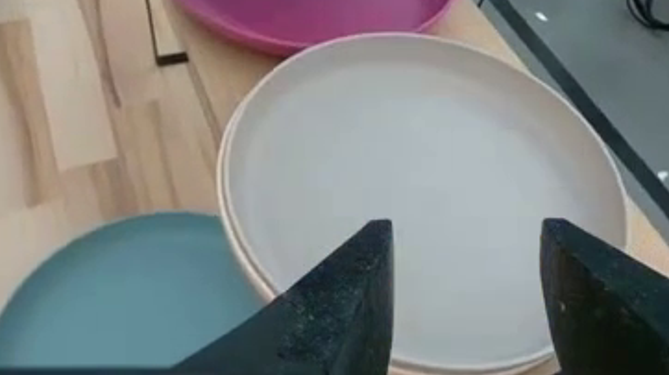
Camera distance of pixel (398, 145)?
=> Approximately 31.2 cm.
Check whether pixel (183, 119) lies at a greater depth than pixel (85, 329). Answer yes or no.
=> Yes.
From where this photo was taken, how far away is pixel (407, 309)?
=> About 25.5 cm from the camera.
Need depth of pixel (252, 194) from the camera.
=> I'd estimate 27.3 cm.
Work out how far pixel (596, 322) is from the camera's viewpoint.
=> Roughly 7.9 cm from the viewpoint.
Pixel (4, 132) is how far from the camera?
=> It's about 49.7 cm away.
